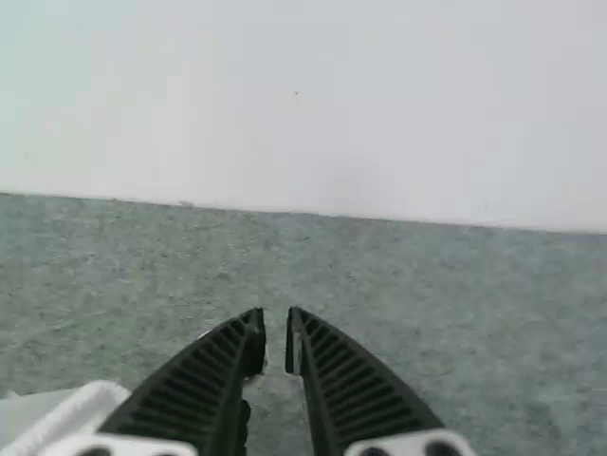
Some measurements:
Relative to the camera, pixel column 582, row 167 sits at a depth of 38 centimeters.
Relative to the camera, pixel column 367, row 286 sits at a depth of 35 centimeters.
Relative to the camera, pixel column 148, row 193 sits at a depth of 40 centimeters.
